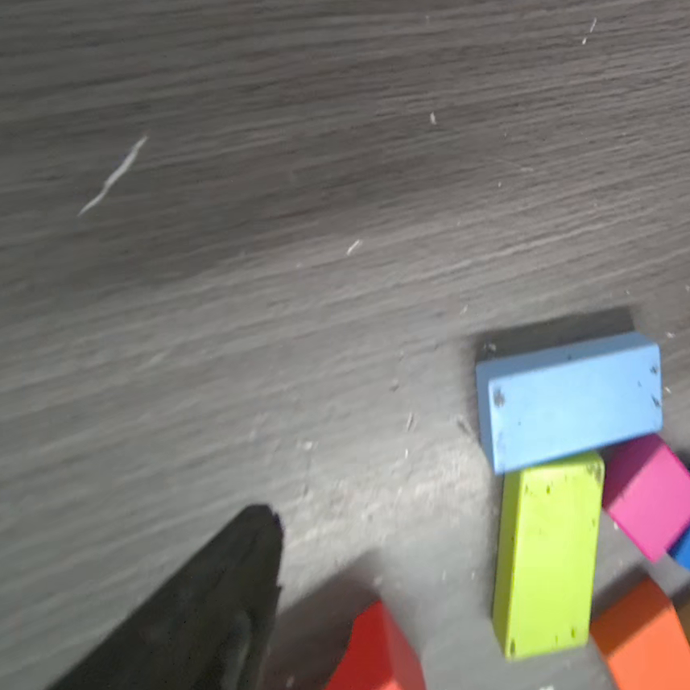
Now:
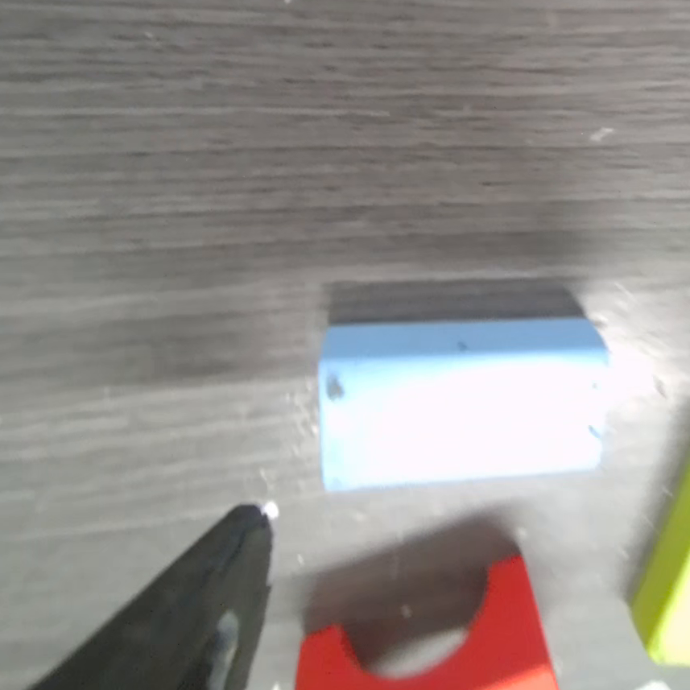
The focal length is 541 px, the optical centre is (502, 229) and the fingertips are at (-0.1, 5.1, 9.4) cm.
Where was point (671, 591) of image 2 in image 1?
[510, 593]
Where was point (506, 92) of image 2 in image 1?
[270, 234]
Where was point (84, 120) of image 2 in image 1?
out of view
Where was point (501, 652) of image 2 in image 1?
[356, 681]
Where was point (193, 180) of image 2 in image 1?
[28, 359]
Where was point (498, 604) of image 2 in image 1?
[358, 644]
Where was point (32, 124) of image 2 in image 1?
out of view
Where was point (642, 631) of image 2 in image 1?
[500, 637]
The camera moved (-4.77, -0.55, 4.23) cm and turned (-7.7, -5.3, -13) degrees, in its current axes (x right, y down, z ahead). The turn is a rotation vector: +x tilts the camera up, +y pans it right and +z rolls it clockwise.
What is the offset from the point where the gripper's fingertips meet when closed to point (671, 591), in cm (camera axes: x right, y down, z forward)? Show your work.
Same point in image 1: (510, 593)
Lens distortion: small
With the camera's turn undone = (510, 593) rotated by (7.7, 5.3, 13) degrees = (489, 494)
Shift in x = 489 - 671 = -182 px
Pixels from centre = 489 - 502 = -13 px
Depth = (focal length * move right - pixels from centre * move ahead) / shift = (541 * (-4.77) - (-13) * 4.23) / (-182) = (-2580.57 - (-54.99)) / (-182) = -2525.58 / (-182) = 13.9 cm
Right of the camera: about 4.3 cm
Down from the camera: about 8.8 cm
From the fingertips = (right, down, depth) - fingertips = (4.3, 8.8, 13.9) - (-0.1, 5.1, 9.4) = (4.4, 3.7, 4.5) cm
Between the fingers? no
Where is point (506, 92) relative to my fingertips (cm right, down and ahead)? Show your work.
Same point in image 1: (270, 234)
Lens distortion: small
With the camera's turn undone = (270, 234) rotated by (7.7, 5.3, 13) degrees = (337, 117)
Shift in x = 337 - 506 = -169 px
Pixels from centre = 337 - 502 = -165 px
Depth = (focal length * move right - pixels from centre * move ahead) / shift = (541 * (-4.77) - (-165) * 4.23) / (-169) = (-2580.57 - (-697.95)) / (-169) = -1882.62 / (-169) = 11.1 cm
Right of the camera: about 0.1 cm
Down from the camera: about -2.6 cm
From the fingertips = (right, down, depth) - fingertips = (0.1, -2.6, 11.1) - (-0.1, 5.1, 9.4) = (0.2, -7.7, 1.7) cm
Between the fingers? no
